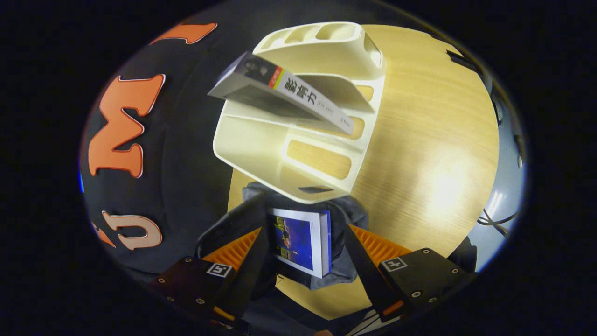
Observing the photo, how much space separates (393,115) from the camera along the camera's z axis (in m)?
0.21

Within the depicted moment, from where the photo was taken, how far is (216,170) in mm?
565

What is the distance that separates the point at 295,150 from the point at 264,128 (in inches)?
3.81

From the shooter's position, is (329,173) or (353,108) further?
(329,173)

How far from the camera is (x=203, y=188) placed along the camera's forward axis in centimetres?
53.9

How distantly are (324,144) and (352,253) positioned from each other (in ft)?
0.81

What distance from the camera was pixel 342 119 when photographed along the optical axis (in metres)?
0.22

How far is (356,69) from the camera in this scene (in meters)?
0.20

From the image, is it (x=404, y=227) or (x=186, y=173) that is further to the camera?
(x=186, y=173)

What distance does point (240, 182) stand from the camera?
0.57 metres

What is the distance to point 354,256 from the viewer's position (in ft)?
0.35

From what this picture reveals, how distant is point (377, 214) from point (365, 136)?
0.16 meters

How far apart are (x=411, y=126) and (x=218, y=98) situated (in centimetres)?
58.7

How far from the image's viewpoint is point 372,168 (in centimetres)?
24.4

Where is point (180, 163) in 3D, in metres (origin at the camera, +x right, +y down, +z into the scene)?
(-0.432, -0.034, 0.420)

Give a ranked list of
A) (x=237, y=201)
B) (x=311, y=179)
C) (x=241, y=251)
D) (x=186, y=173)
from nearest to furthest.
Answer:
(x=241, y=251), (x=311, y=179), (x=186, y=173), (x=237, y=201)

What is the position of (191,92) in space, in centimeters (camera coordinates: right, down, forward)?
(-36.5, -30.8, 34.0)
